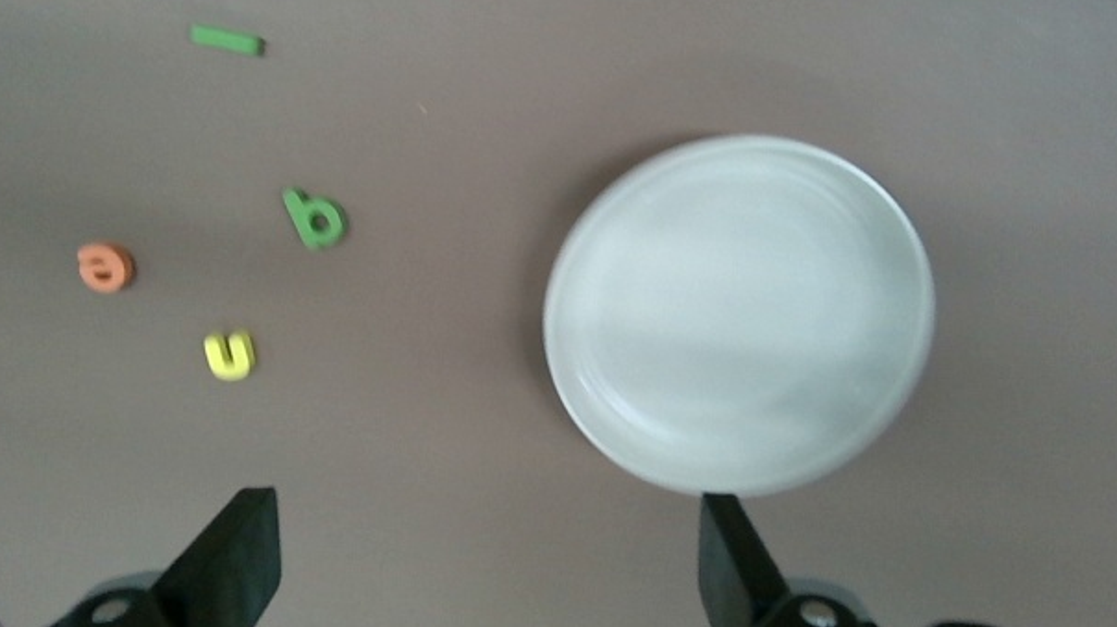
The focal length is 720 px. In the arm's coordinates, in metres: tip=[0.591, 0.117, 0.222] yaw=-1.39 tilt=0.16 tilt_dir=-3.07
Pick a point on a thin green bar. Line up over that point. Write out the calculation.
Thin green bar: at (202, 34)
Spot straight below the gripper: (525, 245)
Gap right in the picture ≈ -0.155 m
Gap up in the picture ≈ 0.110 m
Picture right, in the arm's axes = (cos(yaw), sin(yaw)) = (cos(-1.39), sin(-1.39)) = (0.180, -0.984)
Picture up, in the arm's axes = (-sin(yaw), cos(yaw)) = (0.984, 0.180)
Move = gap right × picture right + gap up × picture up = -0.155 × (0.180, -0.984) + 0.110 × (0.984, 0.180) = (0.080, 0.172) m
New position = tip + move = (0.591, 0.117) + (0.080, 0.172) = (0.671, 0.289) m
Length of the move = √(0.080² + 0.172²) = 0.190 m
Lined up to begin with (within 0.02 m)? 0.190 ≥ 0.02, so no
